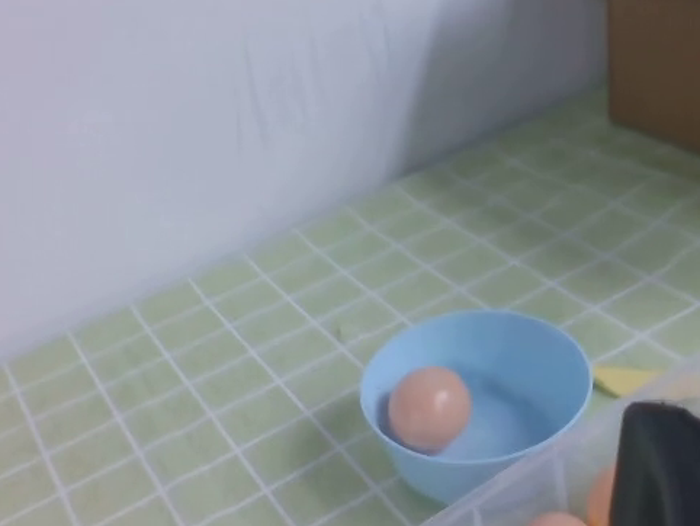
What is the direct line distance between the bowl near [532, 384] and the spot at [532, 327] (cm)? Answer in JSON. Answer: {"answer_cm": 3.2}
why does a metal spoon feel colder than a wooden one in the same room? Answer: metal conducts heat away from your hand faster than wood does.
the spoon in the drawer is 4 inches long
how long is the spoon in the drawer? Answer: the spoon in the drawer is 4 inches long.
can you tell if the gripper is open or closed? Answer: no, can't tell from this view
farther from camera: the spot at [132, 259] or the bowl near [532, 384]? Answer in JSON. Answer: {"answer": "spot at [132, 259]"}
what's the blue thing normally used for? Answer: holding food or small items
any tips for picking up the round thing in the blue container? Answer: grip it gently around its sides, since it could be fragile and might roll.
